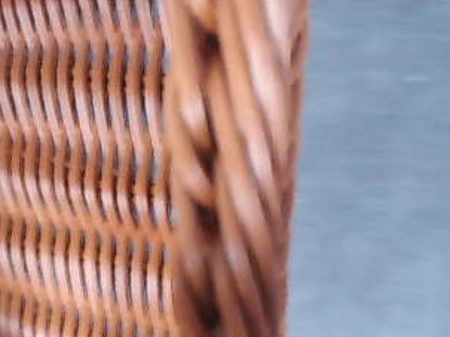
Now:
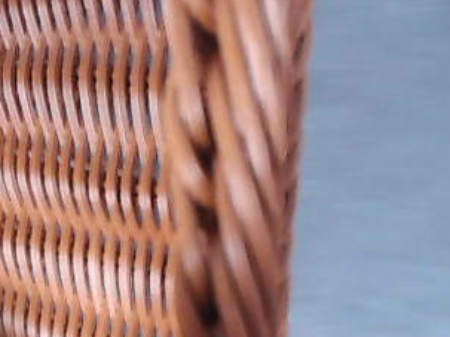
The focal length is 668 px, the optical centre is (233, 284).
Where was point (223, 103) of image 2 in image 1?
moved
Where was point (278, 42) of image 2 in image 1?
moved
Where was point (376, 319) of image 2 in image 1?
out of view
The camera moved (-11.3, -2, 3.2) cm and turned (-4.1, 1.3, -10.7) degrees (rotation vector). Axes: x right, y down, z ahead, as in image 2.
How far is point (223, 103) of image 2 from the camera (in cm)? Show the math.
Match in image 1: it moved, so can't triangulate
Estimated depth ~ 8.5 cm
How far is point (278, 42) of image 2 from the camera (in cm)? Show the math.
Match in image 1: it moved, so can't triangulate
Estimated depth ~ 8.2 cm
